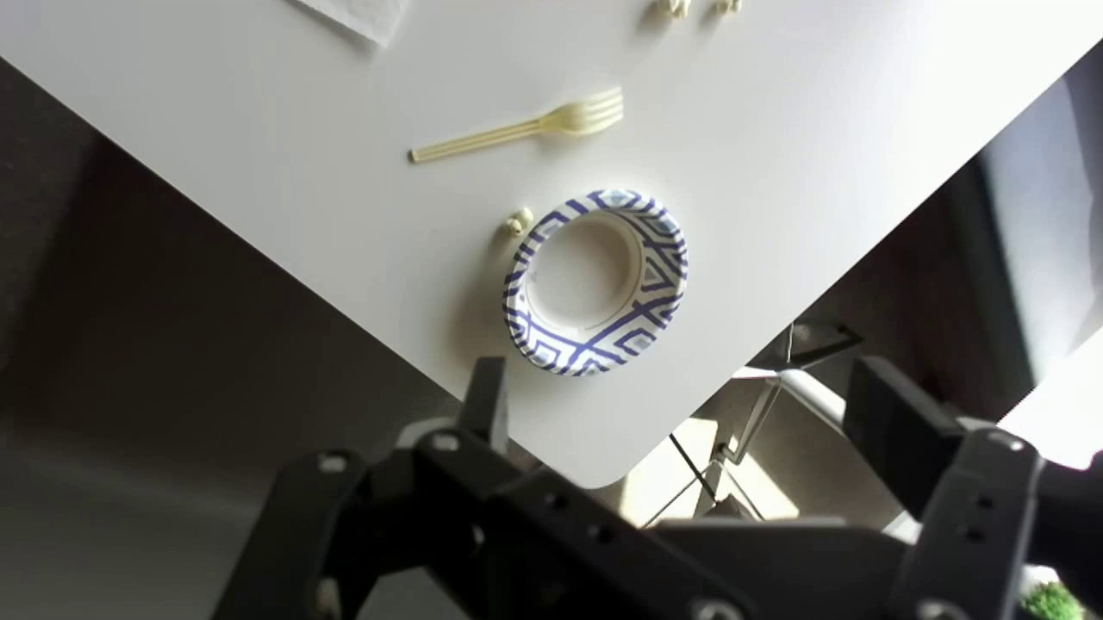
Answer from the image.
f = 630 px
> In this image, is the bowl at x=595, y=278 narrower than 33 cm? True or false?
true
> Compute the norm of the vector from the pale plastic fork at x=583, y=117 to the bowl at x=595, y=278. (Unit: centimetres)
About 13.0 cm, straight-line.
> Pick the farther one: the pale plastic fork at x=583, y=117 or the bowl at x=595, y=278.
That's the bowl.
